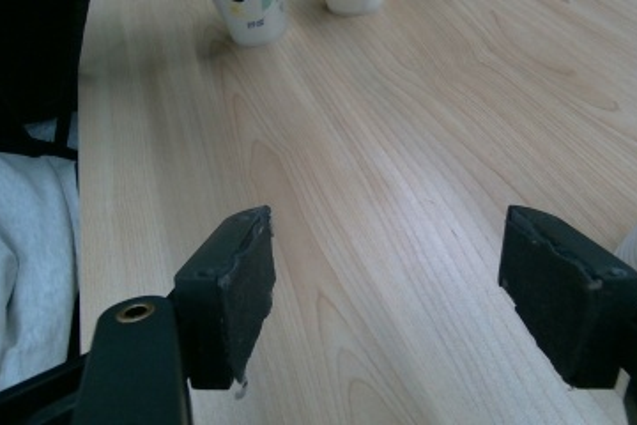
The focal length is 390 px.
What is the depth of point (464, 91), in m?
0.274
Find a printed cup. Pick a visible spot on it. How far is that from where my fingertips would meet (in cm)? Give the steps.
Where the fingertips would meet: pixel (387, 234), depth ≈ 11.2 cm
Printed cup: pixel (250, 18), depth ≈ 32.1 cm
Forward = object depth − fingertip depth = 32.1 − 11.2 = 20.9 cm
Right of the fingertips ≈ -9.8 cm
Down from the fingertips ≈ -16.9 cm
Straight-line distance = √(forward² + right² + down²) = √(20.9² + (-9.8)² + (-16.9)²) = 28.6 cm
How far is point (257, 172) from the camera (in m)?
0.256
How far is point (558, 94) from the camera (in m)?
0.262
